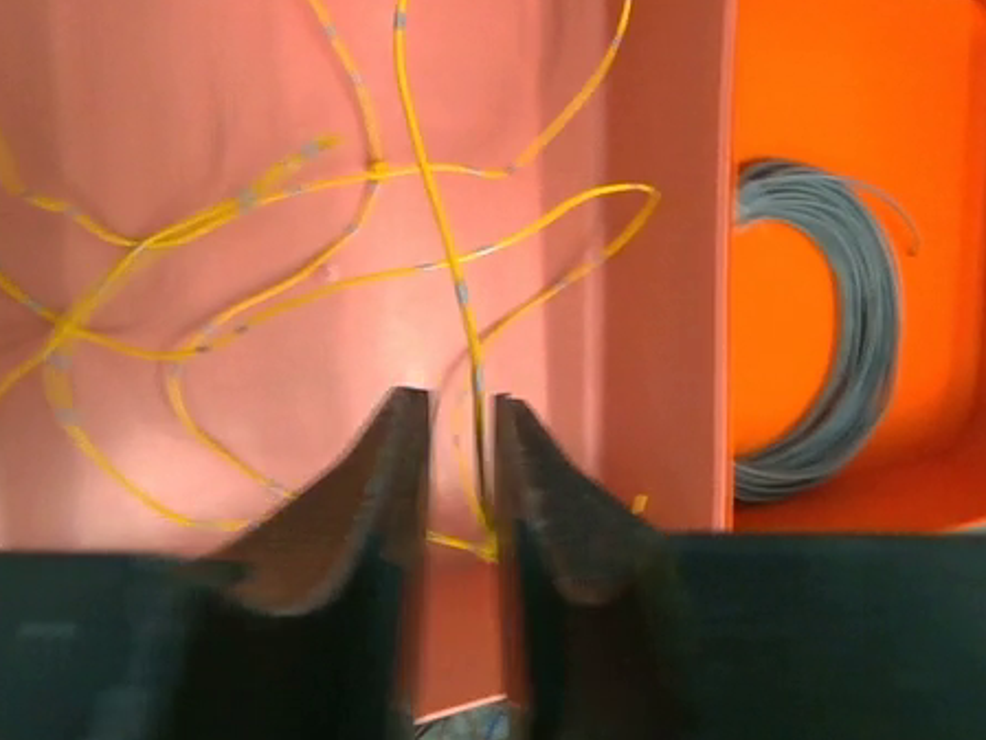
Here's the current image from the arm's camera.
> Given the orange tray near [141, 55], is the orange bin near [971, 82] left or right of it in the image?
Right.
> Is a 10 cm forward movement of the gripper going to undershoot the orange bin near [971, 82] with the fingertips? Yes or no?
Yes.
> Would carrying the orange bin near [971, 82] to the orange tray near [141, 55] move it farther from the camera or closer to the camera?
Closer.
